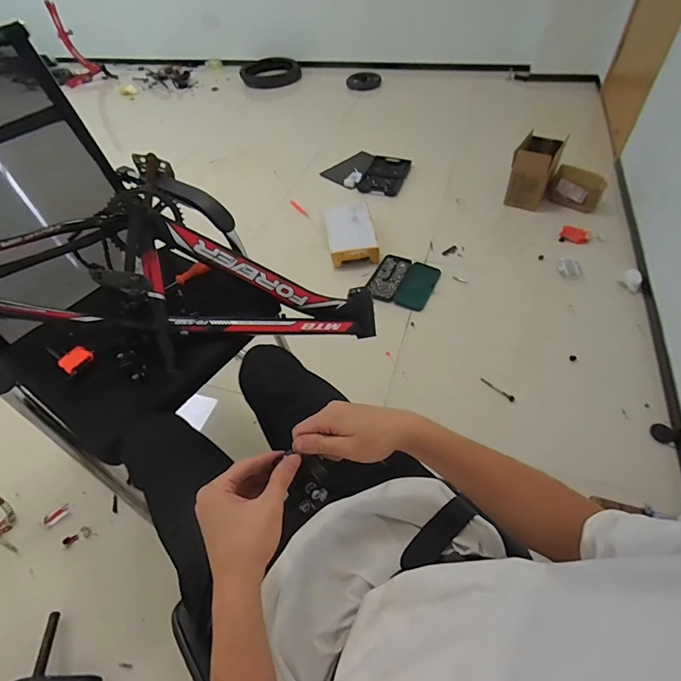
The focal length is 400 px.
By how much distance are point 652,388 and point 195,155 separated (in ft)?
8.566

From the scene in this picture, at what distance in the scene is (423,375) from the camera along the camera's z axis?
1.292 metres

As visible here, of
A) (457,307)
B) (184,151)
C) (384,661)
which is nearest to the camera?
(384,661)

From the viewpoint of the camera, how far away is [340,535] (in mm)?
461

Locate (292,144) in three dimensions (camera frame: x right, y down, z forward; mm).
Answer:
(-279, -1144, 2354)

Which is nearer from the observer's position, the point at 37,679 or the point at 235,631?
the point at 235,631

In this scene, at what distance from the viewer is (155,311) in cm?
80.7

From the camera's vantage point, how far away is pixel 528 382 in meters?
1.248

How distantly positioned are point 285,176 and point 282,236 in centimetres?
50.0

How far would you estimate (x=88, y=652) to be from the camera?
87.5cm

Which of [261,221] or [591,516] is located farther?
[261,221]

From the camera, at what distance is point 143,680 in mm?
848

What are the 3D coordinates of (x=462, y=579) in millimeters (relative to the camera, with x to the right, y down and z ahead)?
(108, 211, 355)

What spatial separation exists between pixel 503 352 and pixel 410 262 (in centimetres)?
51.9

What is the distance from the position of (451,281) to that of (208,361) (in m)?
1.034

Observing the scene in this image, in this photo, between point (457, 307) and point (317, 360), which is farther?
point (457, 307)

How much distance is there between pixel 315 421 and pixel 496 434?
0.950 m

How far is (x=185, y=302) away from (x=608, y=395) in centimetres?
119.2

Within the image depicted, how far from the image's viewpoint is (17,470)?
1157 millimetres

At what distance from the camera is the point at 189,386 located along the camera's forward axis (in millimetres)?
801

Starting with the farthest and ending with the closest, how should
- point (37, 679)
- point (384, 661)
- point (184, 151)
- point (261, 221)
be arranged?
point (184, 151) > point (261, 221) > point (37, 679) > point (384, 661)

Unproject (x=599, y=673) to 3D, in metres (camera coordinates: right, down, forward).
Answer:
(0.144, 0.185, 0.223)

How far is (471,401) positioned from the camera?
1260mm
